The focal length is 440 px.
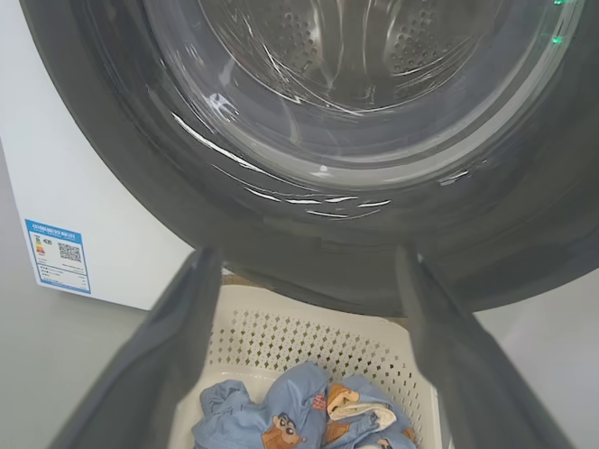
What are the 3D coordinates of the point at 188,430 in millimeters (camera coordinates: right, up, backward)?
(-119, -223, -490)

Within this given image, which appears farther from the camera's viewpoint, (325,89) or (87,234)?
(87,234)

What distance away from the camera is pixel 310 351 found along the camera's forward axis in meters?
0.558

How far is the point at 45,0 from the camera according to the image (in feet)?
1.105

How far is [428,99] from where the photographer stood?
0.393m

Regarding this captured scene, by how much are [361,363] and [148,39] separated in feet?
1.389

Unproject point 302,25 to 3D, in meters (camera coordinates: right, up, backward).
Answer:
(0.003, 0.178, -0.391)

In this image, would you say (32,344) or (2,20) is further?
(32,344)

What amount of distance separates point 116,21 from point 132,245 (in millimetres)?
258

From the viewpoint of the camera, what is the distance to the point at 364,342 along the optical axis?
1.763 feet

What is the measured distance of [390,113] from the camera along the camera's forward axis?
410mm

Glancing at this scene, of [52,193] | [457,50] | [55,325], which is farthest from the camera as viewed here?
[55,325]

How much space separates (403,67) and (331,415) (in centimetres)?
35.9

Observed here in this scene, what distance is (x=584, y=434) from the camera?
1.967 ft

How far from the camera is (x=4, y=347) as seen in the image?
1.811ft

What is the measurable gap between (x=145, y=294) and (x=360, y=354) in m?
0.281

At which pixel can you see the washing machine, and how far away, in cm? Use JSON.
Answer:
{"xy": [42, 132], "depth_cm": 44.4}

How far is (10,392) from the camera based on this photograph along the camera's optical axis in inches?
20.16
